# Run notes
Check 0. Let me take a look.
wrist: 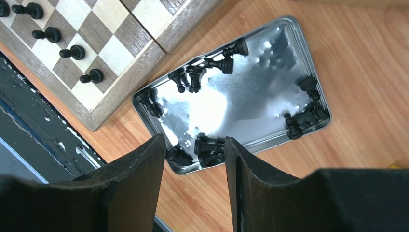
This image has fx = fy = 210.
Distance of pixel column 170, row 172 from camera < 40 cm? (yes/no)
yes
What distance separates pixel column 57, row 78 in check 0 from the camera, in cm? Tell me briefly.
24.0 cm, roughly.
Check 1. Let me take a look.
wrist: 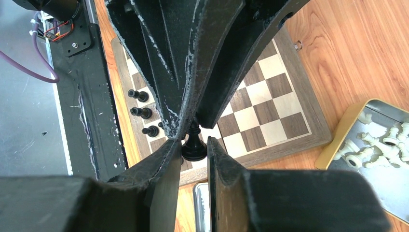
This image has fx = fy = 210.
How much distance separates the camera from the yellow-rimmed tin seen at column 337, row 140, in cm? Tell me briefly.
That's 26.6 cm.
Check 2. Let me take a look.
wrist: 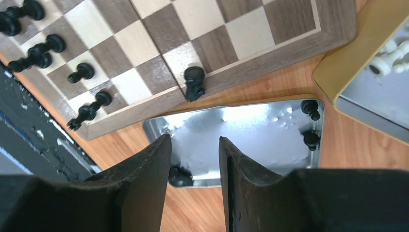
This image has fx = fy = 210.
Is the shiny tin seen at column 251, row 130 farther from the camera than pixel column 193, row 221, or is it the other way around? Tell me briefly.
That's pixel column 193, row 221.
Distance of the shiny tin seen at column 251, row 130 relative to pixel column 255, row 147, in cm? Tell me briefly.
About 2.6 cm apart.
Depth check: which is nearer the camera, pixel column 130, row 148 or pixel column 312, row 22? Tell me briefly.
Going with pixel column 312, row 22.
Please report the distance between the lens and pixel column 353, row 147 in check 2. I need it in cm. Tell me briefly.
Close to 23.4 cm.
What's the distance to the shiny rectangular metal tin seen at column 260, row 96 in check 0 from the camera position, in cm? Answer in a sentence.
The shiny rectangular metal tin seen at column 260, row 96 in check 0 sits about 22.4 cm away.
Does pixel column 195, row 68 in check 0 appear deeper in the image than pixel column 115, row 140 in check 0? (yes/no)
no
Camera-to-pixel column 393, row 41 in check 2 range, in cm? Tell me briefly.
I'd estimate 15.6 cm.
